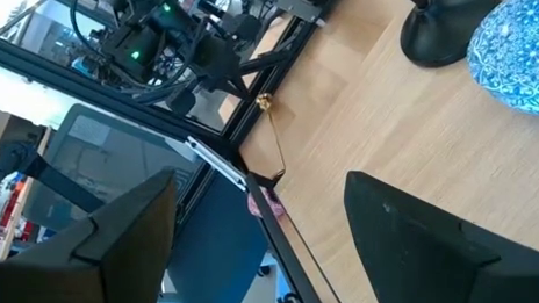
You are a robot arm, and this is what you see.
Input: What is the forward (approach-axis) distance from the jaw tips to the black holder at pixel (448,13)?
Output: 165 mm
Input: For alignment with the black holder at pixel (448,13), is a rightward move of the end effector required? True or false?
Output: true
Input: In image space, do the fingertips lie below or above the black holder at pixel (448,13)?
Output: below
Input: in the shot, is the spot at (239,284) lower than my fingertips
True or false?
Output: true
